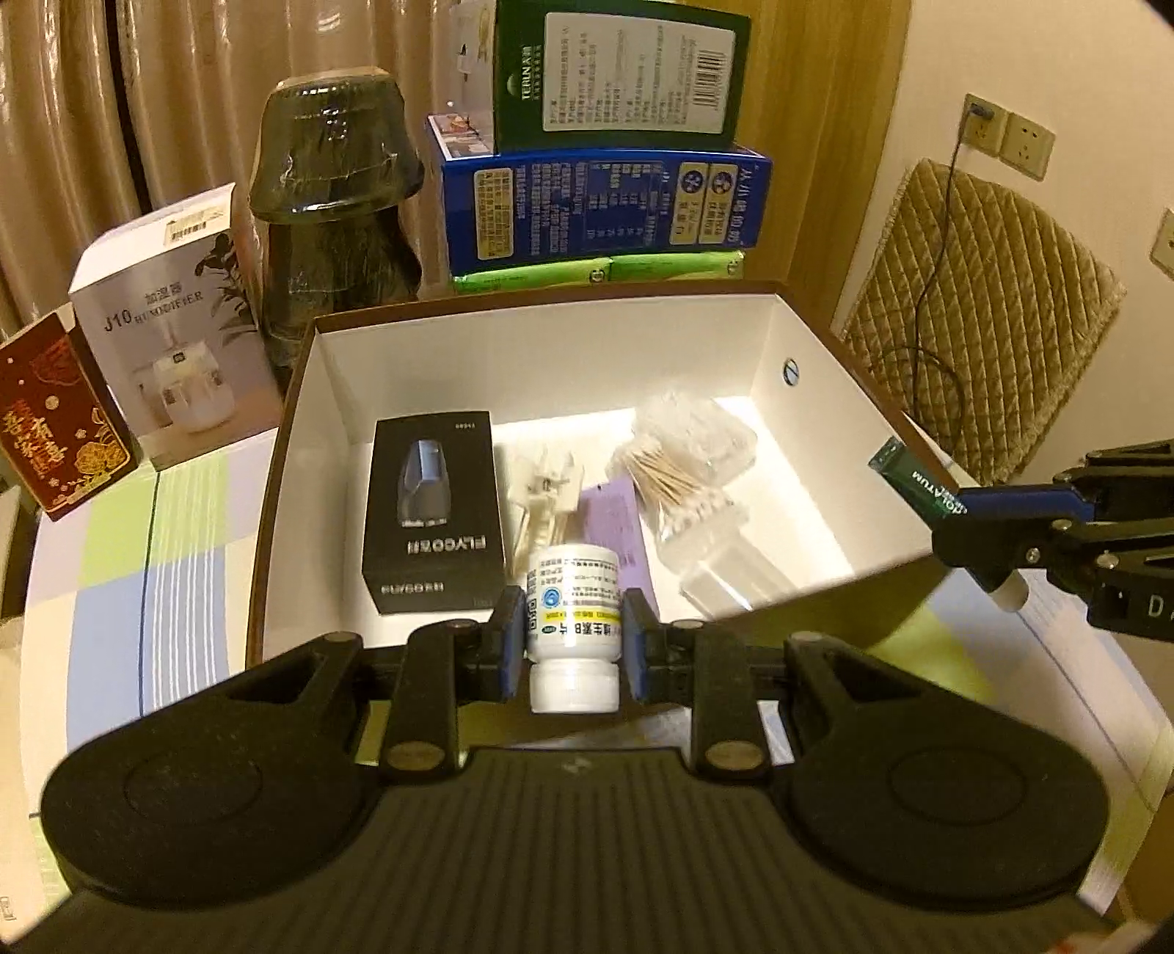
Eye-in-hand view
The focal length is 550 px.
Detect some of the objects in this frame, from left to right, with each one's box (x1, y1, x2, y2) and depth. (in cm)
- humidifier box: [70, 184, 281, 467], 29.1 cm
- white storage box: [249, 283, 931, 663], 39.7 cm
- humidifier box: [362, 412, 506, 613], 29.5 cm
- blue box: [429, 115, 771, 275], 38.1 cm
- dark green box: [453, 0, 750, 153], 30.8 cm
- purple packet: [579, 474, 659, 616], 34.9 cm
- cotton swab bundle: [621, 437, 705, 506], 37.1 cm
- clear plastic container: [633, 391, 756, 487], 38.9 cm
- clear plastic container: [679, 534, 795, 619], 34.0 cm
- beige quilted chair cover: [843, 159, 1125, 484], 60.7 cm

